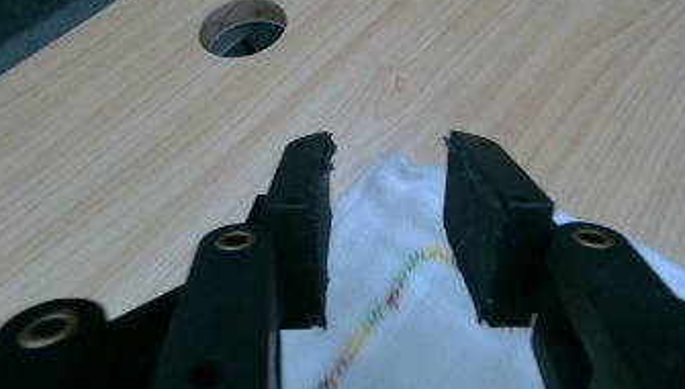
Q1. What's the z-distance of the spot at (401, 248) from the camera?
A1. Approximately 175 millimetres.

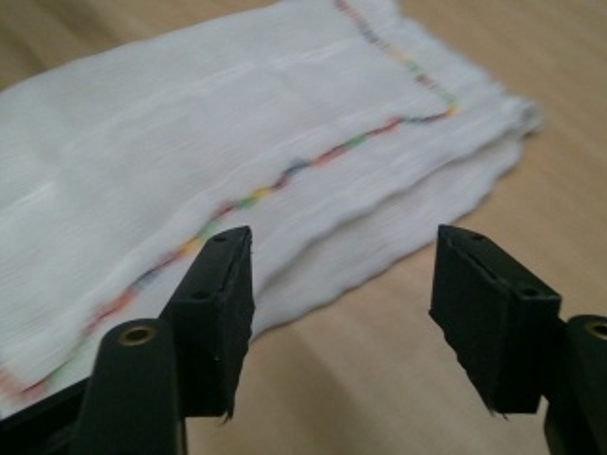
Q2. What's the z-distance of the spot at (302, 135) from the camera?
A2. Approximately 193 millimetres.

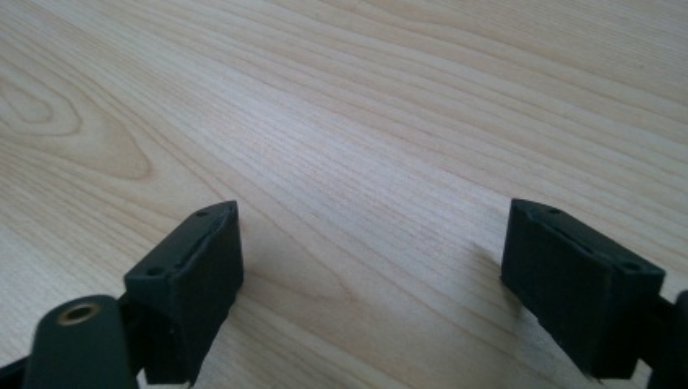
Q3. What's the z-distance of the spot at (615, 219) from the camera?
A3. Approximately 114 millimetres.

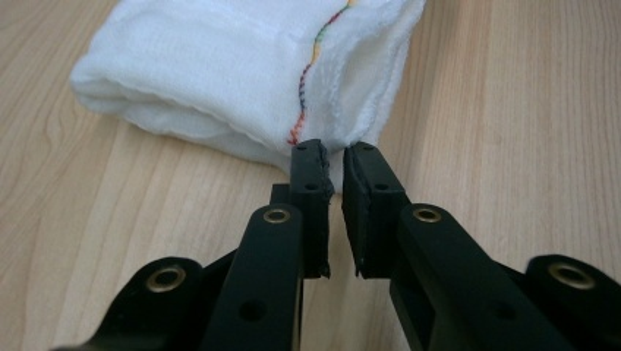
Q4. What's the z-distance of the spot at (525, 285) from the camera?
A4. Approximately 62 millimetres.

